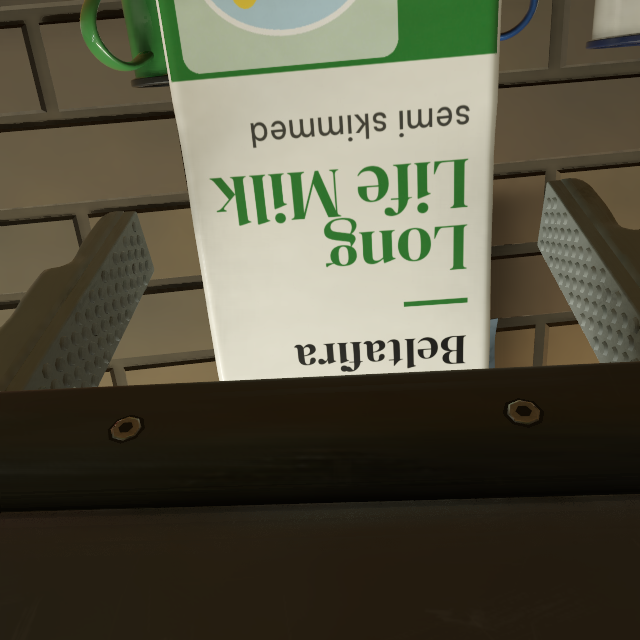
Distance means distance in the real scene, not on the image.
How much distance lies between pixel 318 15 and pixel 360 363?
0.101 meters

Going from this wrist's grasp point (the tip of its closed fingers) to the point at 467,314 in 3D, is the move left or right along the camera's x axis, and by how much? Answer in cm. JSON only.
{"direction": "right", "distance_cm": 4.0}

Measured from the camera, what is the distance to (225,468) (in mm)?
68

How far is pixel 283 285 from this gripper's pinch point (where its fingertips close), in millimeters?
27

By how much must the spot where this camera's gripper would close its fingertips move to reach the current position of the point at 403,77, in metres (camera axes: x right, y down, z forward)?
(0.017, -0.038, -0.009)

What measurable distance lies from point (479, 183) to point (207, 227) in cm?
8.0

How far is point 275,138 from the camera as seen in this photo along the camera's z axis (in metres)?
0.160

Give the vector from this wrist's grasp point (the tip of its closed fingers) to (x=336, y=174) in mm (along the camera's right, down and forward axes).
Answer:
(0, -15, 1)

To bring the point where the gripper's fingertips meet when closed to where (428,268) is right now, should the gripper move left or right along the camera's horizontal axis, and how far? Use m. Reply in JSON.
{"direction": "right", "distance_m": 0.027}

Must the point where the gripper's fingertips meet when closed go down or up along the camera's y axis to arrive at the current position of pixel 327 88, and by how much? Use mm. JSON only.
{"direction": "up", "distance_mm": 36}

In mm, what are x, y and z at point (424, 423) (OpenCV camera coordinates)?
(13, 13, 71)

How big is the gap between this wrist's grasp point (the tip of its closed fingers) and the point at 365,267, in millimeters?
17

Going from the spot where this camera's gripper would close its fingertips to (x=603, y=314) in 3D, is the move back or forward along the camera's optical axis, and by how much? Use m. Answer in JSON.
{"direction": "back", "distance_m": 0.044}

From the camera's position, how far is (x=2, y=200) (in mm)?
540

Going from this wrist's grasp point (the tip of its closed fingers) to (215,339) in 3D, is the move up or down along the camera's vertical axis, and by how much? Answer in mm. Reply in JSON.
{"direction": "down", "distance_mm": 32}

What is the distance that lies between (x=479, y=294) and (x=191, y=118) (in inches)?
3.87

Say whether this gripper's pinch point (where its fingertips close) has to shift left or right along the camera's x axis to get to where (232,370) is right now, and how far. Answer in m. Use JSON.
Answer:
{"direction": "left", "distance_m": 0.034}

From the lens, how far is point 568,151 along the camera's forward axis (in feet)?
1.847

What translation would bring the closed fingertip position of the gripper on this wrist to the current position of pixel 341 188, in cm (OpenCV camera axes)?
(0.1, -1.2, 0.2)

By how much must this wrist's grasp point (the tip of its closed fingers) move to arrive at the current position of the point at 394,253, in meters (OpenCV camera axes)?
(0.017, 0.006, 0.009)
